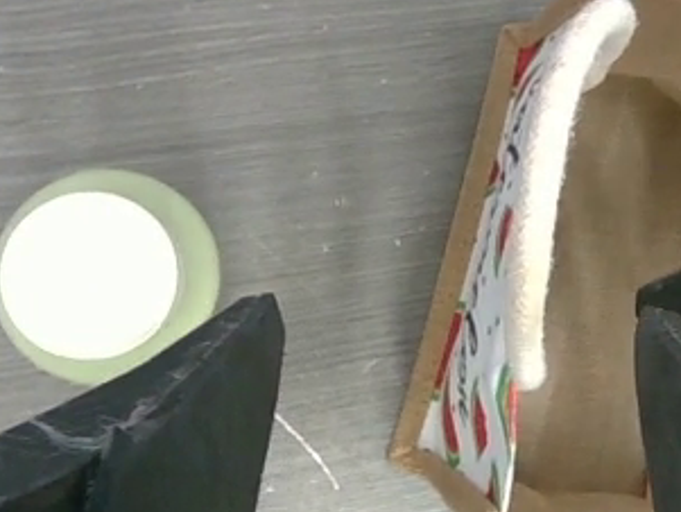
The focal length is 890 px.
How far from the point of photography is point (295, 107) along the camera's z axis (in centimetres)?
42.3

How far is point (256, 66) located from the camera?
42.2cm

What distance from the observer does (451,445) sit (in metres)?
0.34

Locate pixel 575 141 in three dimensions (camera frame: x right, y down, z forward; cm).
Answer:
(11.8, -5.8, 43.5)

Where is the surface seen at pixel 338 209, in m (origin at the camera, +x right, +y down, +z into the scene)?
(0.000, -0.022, 0.424)

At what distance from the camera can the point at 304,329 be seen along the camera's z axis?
1.380ft

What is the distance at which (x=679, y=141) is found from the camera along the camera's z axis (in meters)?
0.44

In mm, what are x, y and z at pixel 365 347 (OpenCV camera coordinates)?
(13, 43, 423)

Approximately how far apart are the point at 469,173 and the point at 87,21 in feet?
0.61

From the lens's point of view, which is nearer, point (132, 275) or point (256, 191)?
point (132, 275)

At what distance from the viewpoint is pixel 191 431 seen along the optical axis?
0.11 m

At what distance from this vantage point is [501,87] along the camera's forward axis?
423 mm

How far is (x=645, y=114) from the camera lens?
1.444 feet

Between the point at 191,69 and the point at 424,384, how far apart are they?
180 millimetres

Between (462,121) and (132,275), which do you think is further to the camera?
(462,121)

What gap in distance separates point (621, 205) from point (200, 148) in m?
0.21

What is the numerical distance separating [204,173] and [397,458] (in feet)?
0.52

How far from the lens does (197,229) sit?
301 mm

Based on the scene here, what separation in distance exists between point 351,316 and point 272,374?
0.27m

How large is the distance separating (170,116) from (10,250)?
0.17 metres
